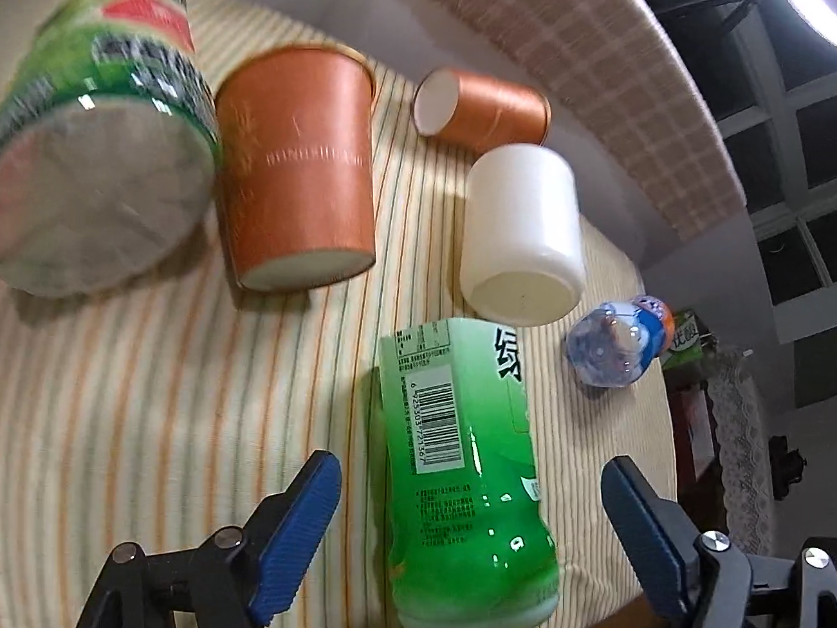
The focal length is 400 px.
[request] In the camera image, the white cup near x=521, y=273 is present on which side of the large orange cup near x=296, y=183: right or left?
[reply] right
[request] Looking from the camera, where would a wedge on the white cup near x=521, y=273 stop it from drifting sideways into the large orange cup near x=296, y=183, right or left?
[reply] left
[request] Suppose a fan blew on the striped cloth near x=145, y=410 from the side that faces away from the centre of the picture. Which way would it get pushed, left or right?
[reply] right
